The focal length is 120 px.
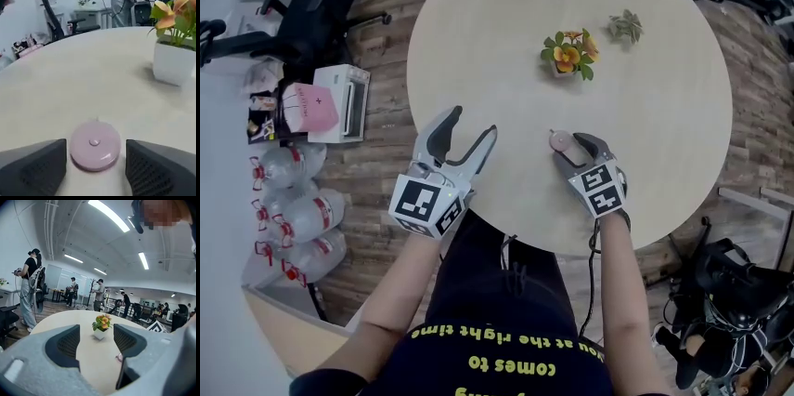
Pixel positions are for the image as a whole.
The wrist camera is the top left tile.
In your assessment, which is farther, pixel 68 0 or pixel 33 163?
pixel 68 0

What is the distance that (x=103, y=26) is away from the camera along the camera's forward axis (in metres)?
1.56

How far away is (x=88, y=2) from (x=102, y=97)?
6.307 ft

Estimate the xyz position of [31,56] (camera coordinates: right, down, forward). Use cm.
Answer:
(-19.2, -11.5, 31.8)

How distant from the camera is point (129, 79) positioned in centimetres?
21.3

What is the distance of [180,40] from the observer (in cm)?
13.8

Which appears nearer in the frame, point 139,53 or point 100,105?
point 100,105

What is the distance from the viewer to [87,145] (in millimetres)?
112

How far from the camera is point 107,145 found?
11.1 centimetres

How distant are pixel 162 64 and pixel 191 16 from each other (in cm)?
8.1

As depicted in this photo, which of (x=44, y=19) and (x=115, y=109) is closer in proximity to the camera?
(x=115, y=109)

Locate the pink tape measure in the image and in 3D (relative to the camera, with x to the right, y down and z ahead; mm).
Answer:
(96,148), at (-1, 46, 110)

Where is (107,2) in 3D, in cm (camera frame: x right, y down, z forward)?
(17.9, -174.6, 186.5)

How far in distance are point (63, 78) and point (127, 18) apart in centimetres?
130.3

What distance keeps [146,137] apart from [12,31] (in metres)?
1.71

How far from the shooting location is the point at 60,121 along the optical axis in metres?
0.16

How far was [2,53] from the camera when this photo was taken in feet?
3.77

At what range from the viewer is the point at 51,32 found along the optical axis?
115.4 cm
